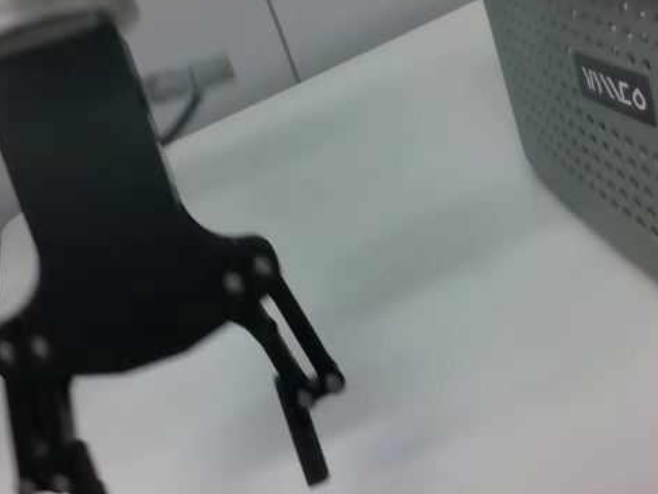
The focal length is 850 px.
The distance from the camera to the spot at x=335, y=407 is 412 mm.
Comparing how far the spot at x=183, y=158 and the spot at x=579, y=438 are from the camera, the farther is the spot at x=183, y=158.
The z-distance from the camera to the spot at x=207, y=328 is 276 mm.
Between the spot at x=579, y=438 and the spot at x=41, y=106, the distance is 243 mm.
